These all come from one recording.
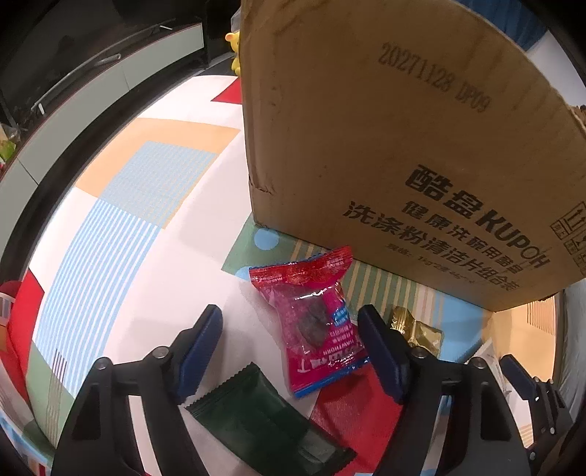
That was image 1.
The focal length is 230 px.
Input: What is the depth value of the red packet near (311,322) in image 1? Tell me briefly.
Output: Roughly 4.2 inches.
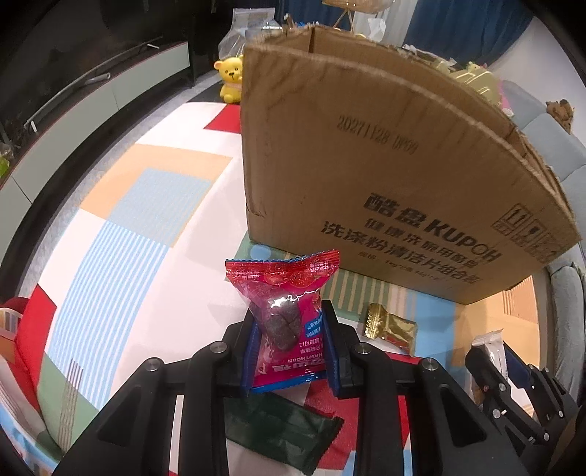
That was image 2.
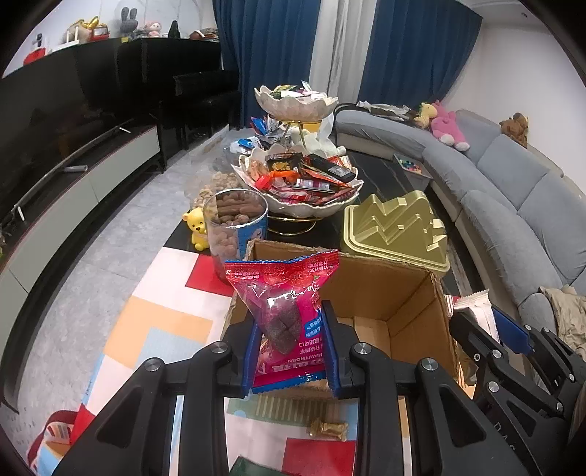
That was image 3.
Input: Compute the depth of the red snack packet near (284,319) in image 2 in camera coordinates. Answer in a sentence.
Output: That's 4.0 inches.
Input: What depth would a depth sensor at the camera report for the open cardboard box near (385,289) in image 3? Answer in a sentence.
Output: It's roughly 11.2 inches from the lens.
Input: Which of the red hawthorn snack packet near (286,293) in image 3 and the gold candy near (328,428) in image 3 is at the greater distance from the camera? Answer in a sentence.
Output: The gold candy lies farther out.
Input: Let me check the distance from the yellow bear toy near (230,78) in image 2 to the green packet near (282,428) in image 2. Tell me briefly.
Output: About 17.3 inches apart.
